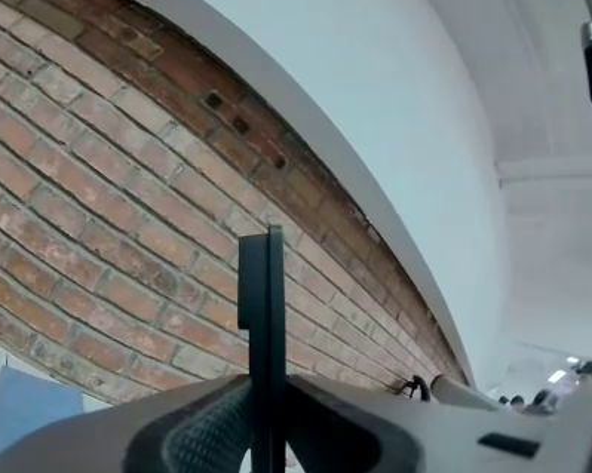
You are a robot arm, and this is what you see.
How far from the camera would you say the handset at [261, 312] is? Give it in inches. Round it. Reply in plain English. The depth of the handset at [261, 312] is 4in.
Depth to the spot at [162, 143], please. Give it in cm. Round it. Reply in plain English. From the viewpoint of this photo, the spot at [162, 143] is 36cm away.
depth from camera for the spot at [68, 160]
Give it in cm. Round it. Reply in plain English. Looking through the camera, the spot at [68, 160] is about 26cm away.
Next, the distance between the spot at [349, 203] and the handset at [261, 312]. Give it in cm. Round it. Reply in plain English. Measured point to point, the spot at [349, 203] and the handset at [261, 312] are 56cm apart.
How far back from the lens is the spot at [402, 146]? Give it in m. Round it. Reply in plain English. Seen from the camera, the spot at [402, 146] lies at a depth of 0.52m.
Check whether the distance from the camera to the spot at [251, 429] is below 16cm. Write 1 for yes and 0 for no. 1
